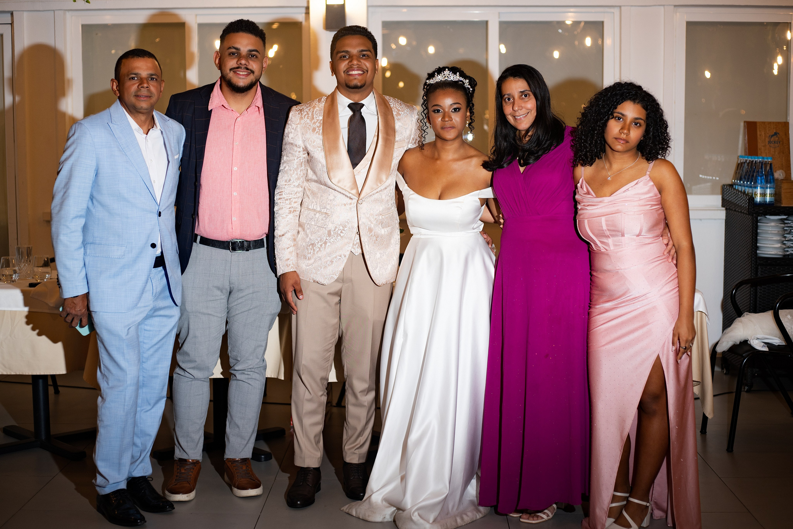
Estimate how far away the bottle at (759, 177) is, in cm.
582.2
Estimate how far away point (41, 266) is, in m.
4.778
